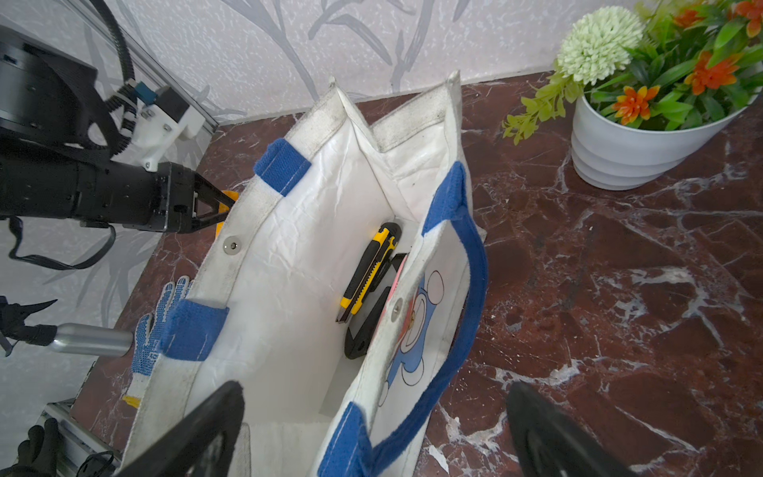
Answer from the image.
The gap between the jaw tips and the yellow-and-black cutter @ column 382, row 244 is about 30 centimeters.
The white pouch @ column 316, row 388 lies at roughly 33 centimeters from the camera.
The left-right offset of the white pouch with respect to the end effector is 7 centimeters to the left.
